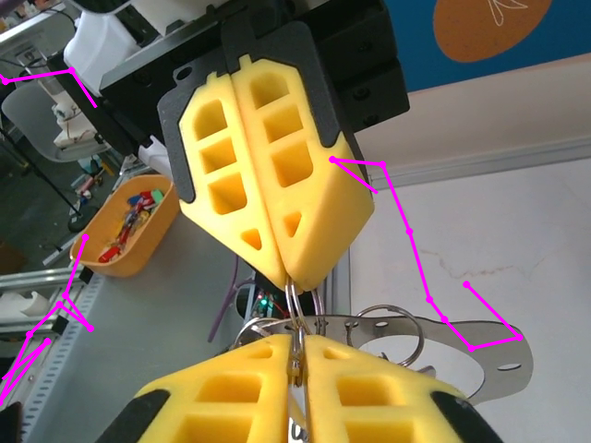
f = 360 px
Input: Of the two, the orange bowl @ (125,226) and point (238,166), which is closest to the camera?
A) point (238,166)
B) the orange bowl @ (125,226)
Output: A)
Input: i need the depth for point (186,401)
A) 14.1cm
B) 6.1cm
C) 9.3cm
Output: B)
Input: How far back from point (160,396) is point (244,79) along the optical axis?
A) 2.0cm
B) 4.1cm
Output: B)
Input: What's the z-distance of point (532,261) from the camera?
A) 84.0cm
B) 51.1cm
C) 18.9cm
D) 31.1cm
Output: B)
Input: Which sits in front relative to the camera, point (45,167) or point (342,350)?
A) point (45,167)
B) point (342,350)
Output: B)
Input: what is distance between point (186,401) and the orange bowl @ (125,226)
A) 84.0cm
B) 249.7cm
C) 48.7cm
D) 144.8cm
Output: A)
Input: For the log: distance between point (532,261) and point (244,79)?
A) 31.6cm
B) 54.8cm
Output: B)
